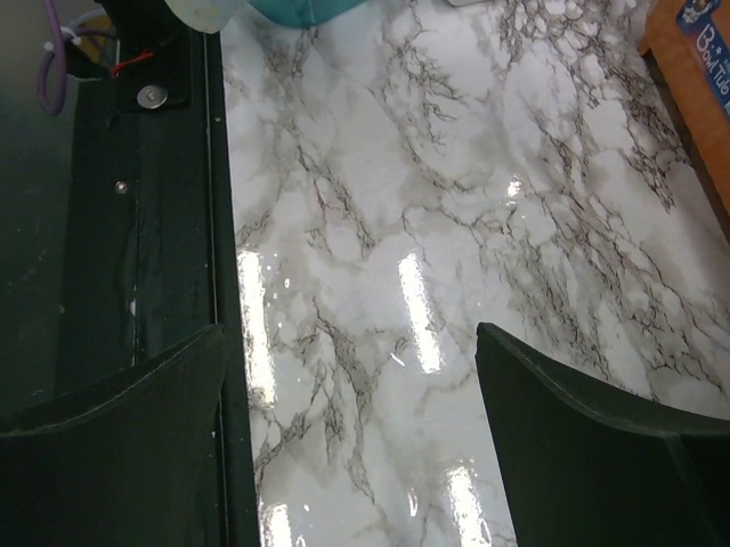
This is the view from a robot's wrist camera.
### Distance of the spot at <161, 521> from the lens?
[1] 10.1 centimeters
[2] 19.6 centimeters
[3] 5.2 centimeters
[1] 10.1 centimeters

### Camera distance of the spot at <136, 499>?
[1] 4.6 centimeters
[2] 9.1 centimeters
[2] 9.1 centimeters

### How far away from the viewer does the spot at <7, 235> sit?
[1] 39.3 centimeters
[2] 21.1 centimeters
[1] 39.3 centimeters

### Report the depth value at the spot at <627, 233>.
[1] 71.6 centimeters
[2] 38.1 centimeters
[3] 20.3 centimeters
[2] 38.1 centimeters

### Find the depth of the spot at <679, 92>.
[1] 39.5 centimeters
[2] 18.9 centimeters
[1] 39.5 centimeters

